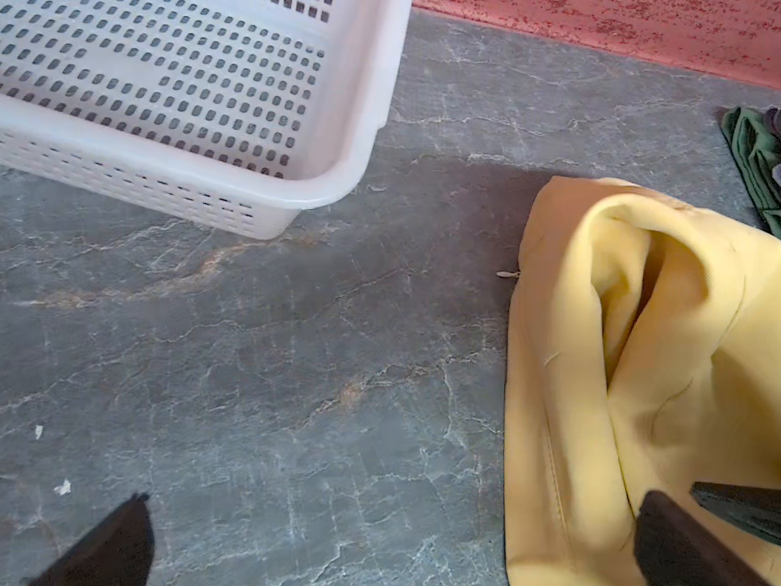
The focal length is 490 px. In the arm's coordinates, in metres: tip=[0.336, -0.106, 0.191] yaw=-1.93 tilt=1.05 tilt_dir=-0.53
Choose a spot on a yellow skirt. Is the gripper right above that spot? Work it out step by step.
Yellow skirt: pixel (681, 338)
Going straight down, the gripper lands at: (293, 551)
Offset right in the image ~ 0.166 m
Offset up in the image ~ 0.081 m
Image right, in the arm's axes = (cos(yaw), sin(yaw)) = (cos(-1.93), sin(-1.93)) = (-0.352, -0.936)
Image up, in the arm's axes = (-sin(yaw), cos(yaw)) = (0.936, -0.352)
Move = offset right * image right + offset up * image up = 0.166 * (-0.352, -0.936) + 0.081 * (0.936, -0.352) = (0.017, -0.184) m
Target = tip + move = (0.336, -0.106) + (0.017, -0.184) = (0.353, -0.290) m
Distance to move = sqrt(0.017**2 + (-0.184)**2) = 0.185 m
Lined up (within 0.02 m)? 0.185 >= 0.02, so no
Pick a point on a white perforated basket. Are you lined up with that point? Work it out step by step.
White perforated basket: pixel (400, 1)
Going straight down, the gripper lands at: (293, 551)
Offset right in the image ~ 0.025 m
Offset up in the image ~ 0.270 m
Image right, in the arm's axes = (cos(yaw), sin(yaw)) = (cos(-1.93), sin(-1.93)) = (-0.352, -0.936)
Image up, in the arm's axes = (-sin(yaw), cos(yaw)) = (0.936, -0.352)
Move = offset right * image right + offset up * image up = 0.025 * (-0.352, -0.936) + 0.270 * (0.936, -0.352) = (0.244, -0.118) m
Target = tip + move = (0.336, -0.106) + (0.244, -0.118) = (0.580, -0.224) m
Distance to move = sqrt(0.244**2 + (-0.118)**2) = 0.271 m
Lined up (within 0.02 m)? 0.271 >= 0.02, so no
